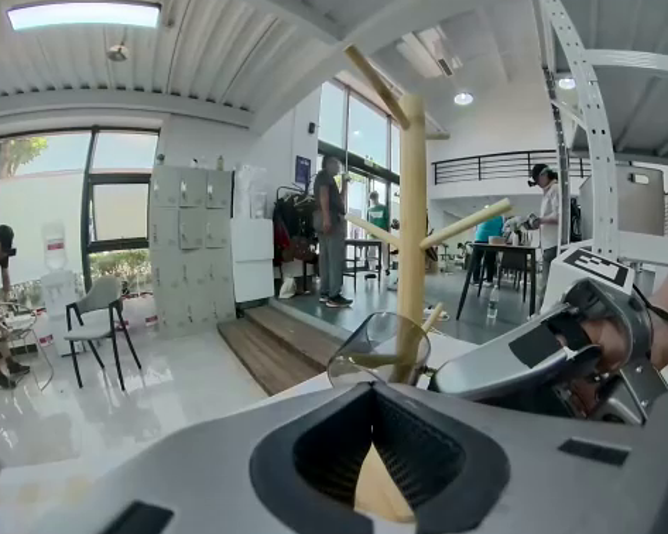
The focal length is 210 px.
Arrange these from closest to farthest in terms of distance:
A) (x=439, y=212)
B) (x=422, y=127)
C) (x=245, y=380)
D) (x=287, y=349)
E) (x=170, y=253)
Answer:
(x=422, y=127) → (x=245, y=380) → (x=287, y=349) → (x=170, y=253) → (x=439, y=212)

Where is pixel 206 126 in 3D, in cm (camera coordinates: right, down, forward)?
(-176.9, -189.6, 248.1)

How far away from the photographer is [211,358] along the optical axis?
177.2cm

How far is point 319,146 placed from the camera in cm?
397.7

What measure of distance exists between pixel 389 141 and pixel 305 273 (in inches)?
186.39

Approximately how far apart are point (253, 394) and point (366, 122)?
5.827 m

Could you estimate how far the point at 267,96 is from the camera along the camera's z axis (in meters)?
2.349

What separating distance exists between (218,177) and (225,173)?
0.101 m

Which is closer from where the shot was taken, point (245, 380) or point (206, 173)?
point (245, 380)

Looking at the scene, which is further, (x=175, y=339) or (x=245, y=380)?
(x=175, y=339)

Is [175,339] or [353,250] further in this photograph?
[353,250]

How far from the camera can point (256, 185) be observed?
2.612 m

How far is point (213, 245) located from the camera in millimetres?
2381

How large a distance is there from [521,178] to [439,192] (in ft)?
8.279

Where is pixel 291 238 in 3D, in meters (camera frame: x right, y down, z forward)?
(-0.580, -0.396, 2.924)

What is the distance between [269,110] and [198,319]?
2.636m

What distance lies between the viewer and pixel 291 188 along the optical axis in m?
3.237

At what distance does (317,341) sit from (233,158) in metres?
2.712

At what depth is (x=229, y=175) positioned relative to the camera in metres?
2.405

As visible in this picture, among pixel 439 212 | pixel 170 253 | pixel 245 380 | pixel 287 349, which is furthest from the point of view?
pixel 439 212

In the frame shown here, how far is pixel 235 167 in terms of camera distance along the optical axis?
2.483m

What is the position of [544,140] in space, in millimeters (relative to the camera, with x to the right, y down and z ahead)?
(5349, -3507, 3553)

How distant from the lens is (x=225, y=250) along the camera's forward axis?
8.110 ft
